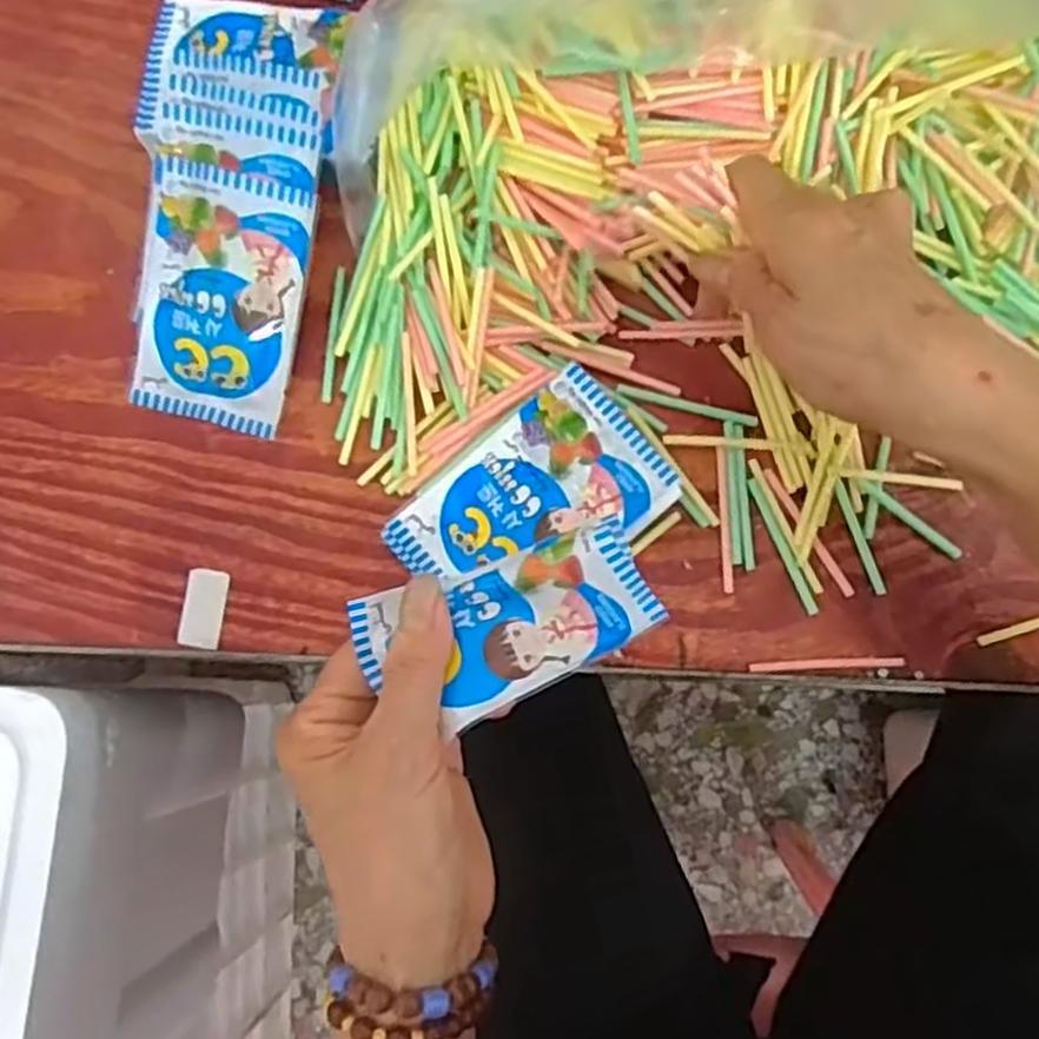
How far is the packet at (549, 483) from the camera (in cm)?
36.9
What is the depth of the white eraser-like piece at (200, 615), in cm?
37.3
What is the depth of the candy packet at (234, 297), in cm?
37.6
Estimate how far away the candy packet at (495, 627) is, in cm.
29.7
